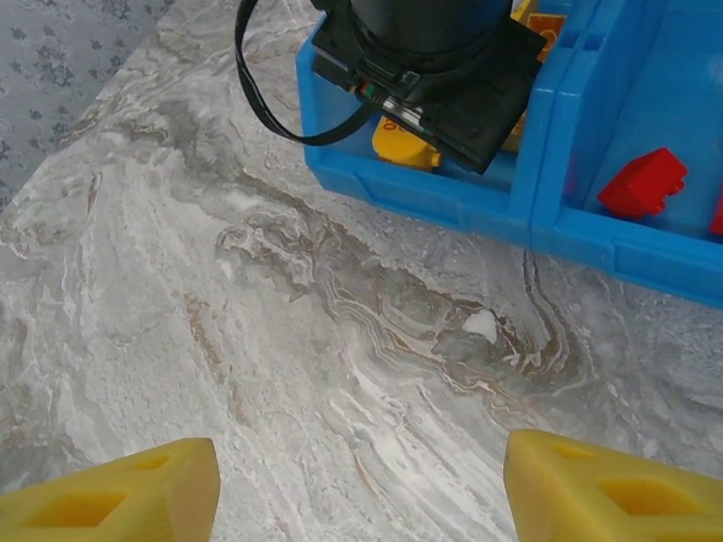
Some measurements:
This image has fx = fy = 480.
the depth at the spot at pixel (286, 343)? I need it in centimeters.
32.9 centimeters
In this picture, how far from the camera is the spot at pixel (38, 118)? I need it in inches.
22.3 inches
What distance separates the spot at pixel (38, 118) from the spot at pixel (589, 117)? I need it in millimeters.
610 millimeters
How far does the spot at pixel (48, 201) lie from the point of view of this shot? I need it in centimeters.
49.7 centimeters
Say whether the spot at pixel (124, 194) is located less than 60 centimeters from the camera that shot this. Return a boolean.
True
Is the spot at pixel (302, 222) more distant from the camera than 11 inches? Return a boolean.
True
